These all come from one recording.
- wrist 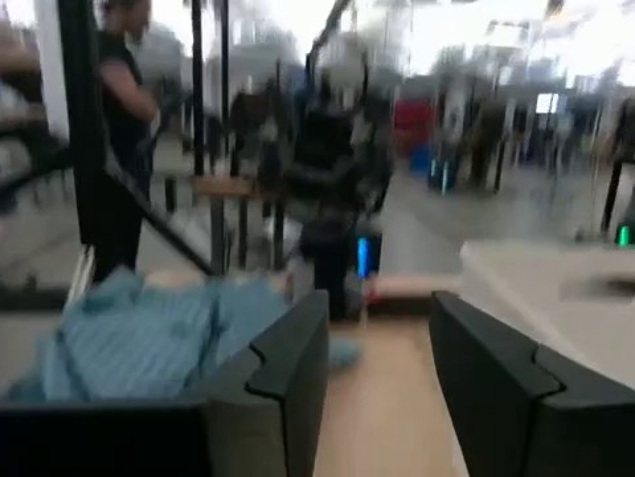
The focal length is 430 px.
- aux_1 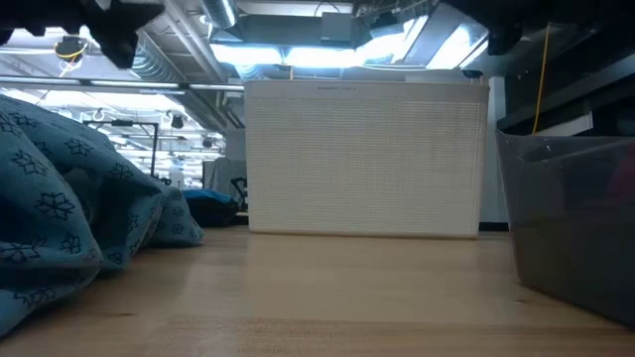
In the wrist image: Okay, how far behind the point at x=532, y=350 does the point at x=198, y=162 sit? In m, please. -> roughly 2.015 metres
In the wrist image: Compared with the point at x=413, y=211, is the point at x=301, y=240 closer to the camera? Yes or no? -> yes
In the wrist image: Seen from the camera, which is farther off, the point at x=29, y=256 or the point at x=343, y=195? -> the point at x=29, y=256
